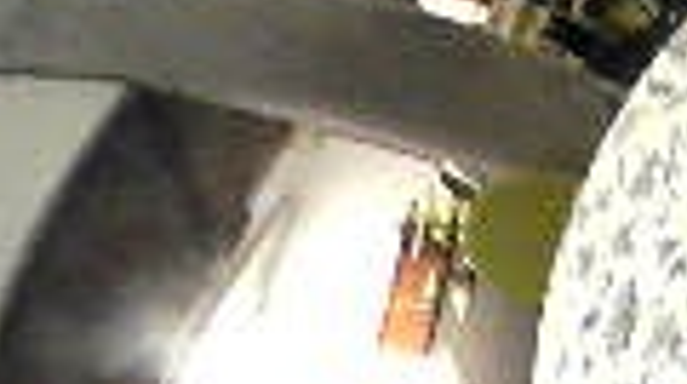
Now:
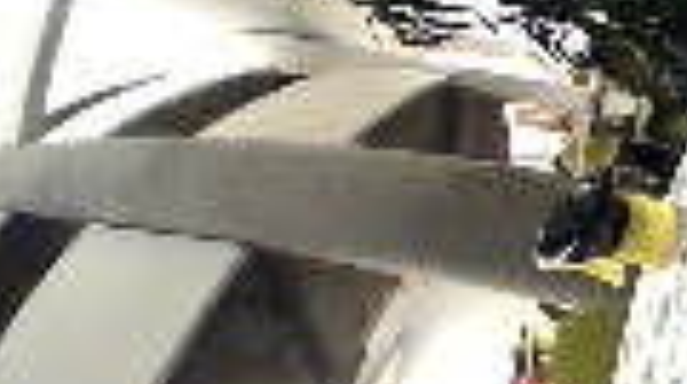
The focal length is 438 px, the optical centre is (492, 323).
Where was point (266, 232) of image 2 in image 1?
[153, 64]
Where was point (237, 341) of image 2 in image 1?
[115, 194]
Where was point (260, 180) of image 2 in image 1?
[153, 5]
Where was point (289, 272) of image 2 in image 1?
[173, 115]
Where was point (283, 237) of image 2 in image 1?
[172, 71]
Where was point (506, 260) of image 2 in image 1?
[427, 114]
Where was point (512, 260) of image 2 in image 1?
[433, 115]
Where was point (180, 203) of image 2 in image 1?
[58, 35]
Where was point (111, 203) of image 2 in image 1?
out of view
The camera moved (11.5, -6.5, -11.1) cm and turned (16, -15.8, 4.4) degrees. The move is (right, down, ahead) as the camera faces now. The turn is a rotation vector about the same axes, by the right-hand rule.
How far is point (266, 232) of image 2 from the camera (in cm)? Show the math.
Match in image 1: (153, 64)
Lens distortion: too large to triangulate
Estimated depth: about 199.9 cm
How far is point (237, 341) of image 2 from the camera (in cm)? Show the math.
Match in image 1: (115, 194)
Lens distortion: too large to triangulate
Estimated depth: about 214.9 cm
